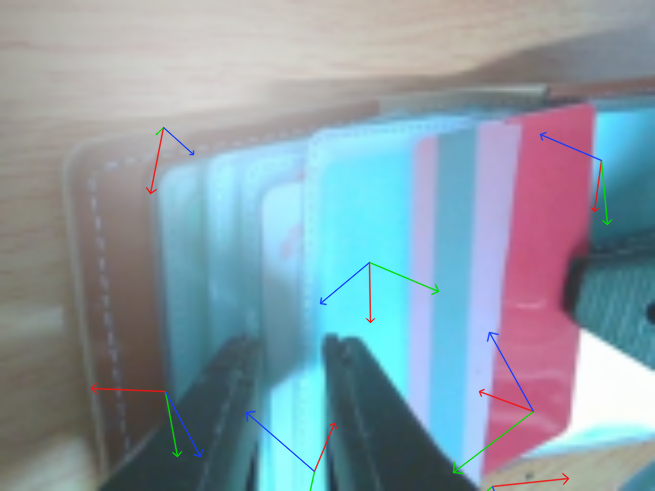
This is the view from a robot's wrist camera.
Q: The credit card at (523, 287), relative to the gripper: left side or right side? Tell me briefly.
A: The credit card at (523, 287)? right.
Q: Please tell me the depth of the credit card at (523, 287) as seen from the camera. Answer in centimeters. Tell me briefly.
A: The camera is 12.8 cm from the credit card at (523, 287).
